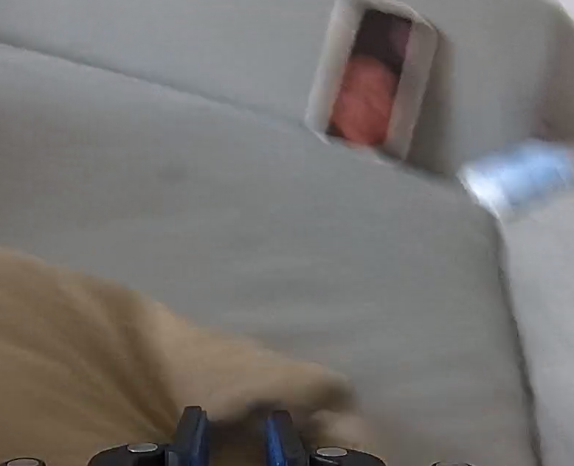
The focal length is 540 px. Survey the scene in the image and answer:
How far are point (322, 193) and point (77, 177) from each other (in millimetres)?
163

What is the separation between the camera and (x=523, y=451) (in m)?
0.226

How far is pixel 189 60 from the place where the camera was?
0.552 m

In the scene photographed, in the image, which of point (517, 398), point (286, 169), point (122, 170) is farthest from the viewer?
point (286, 169)

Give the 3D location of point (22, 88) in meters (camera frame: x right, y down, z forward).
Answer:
(-0.202, -0.119, 0.394)

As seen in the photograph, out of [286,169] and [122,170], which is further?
[286,169]

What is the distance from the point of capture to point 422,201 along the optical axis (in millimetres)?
436

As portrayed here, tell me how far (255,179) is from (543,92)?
1.132 feet

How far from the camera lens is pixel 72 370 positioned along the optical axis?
141 millimetres

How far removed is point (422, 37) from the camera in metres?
0.517

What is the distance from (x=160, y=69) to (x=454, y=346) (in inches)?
16.46

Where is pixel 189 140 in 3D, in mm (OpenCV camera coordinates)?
(-68, -67, 392)

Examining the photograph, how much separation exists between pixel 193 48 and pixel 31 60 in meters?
0.167

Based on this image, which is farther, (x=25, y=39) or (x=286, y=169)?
(x=25, y=39)

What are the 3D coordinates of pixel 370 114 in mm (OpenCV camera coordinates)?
(79, -112, 517)

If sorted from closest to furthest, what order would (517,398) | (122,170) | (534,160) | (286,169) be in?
(517,398)
(122,170)
(286,169)
(534,160)

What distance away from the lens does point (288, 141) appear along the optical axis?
45.5cm

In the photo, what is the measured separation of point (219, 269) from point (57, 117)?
0.186 meters

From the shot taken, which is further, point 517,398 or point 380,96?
point 380,96

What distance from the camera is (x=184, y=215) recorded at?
302mm

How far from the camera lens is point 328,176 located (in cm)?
41.6

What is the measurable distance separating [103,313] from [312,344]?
0.345 ft

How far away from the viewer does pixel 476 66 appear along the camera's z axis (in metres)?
0.528
